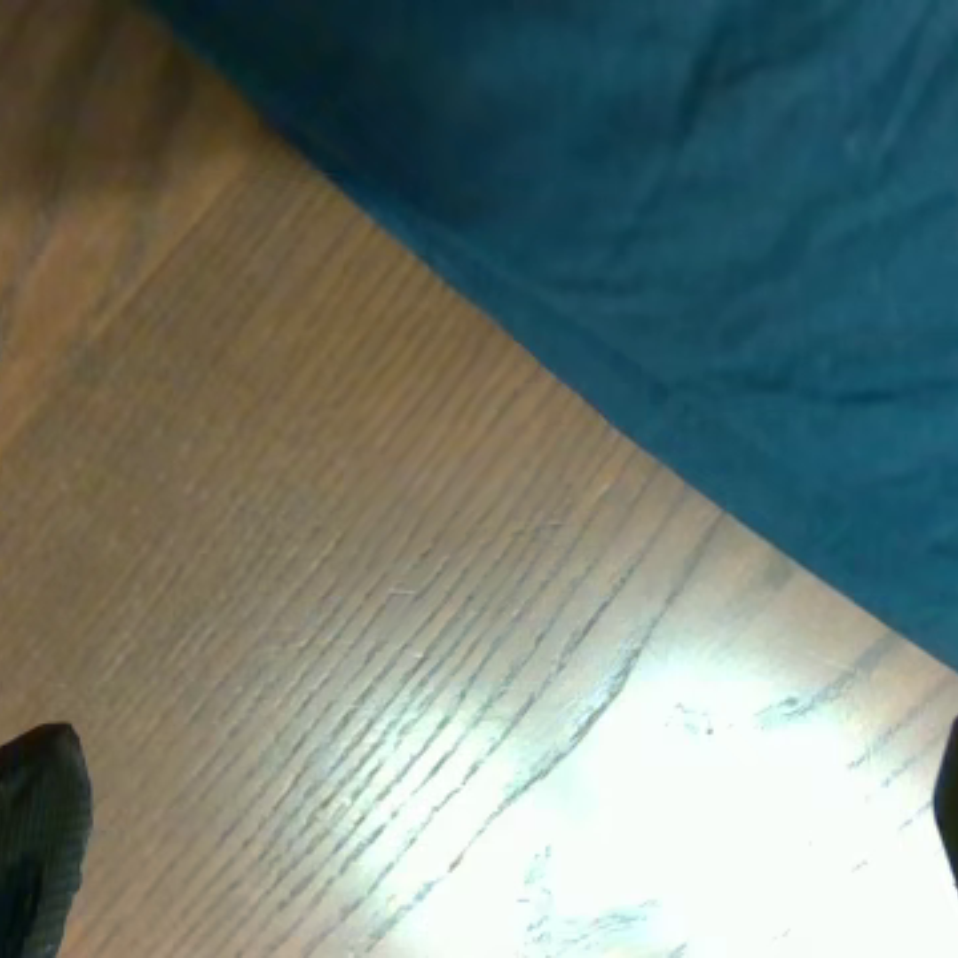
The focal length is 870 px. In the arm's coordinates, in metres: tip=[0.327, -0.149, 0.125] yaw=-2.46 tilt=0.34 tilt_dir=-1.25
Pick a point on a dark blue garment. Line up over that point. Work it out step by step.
Dark blue garment: pixel (924, 251)
Spot straight below the gripper: (443, 554)
Offset right in the image ~ 0.116 m
Offset up in the image ~ 0.077 m
Image right, in the arm's axes = (cos(yaw), sin(yaw)) = (cos(-2.46), sin(-2.46)) = (-0.777, -0.630)
Image up, in the arm's axes = (-sin(yaw), cos(yaw)) = (0.630, -0.777)
Move = offset right * image right + offset up * image up = 0.116 * (-0.777, -0.630) + 0.077 * (0.630, -0.777) = (-0.042, -0.133) m
New position = tip + move = (0.327, -0.149) + (-0.042, -0.133) = (0.285, -0.282) m
Length of the move = sqrt((-0.042)**2 + (-0.133)**2) = 0.139 m
Lined up to begin with (within 0.02 m)? 0.139 >= 0.02, so no
